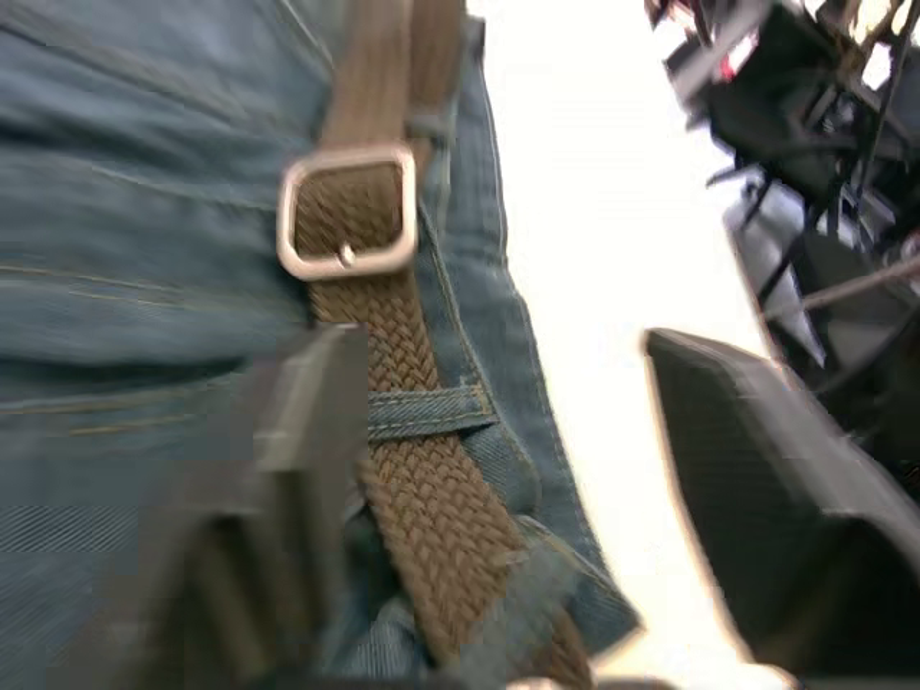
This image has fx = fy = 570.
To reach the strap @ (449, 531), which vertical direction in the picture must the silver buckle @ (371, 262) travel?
Down

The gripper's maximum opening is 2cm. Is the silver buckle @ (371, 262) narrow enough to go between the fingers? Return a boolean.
False

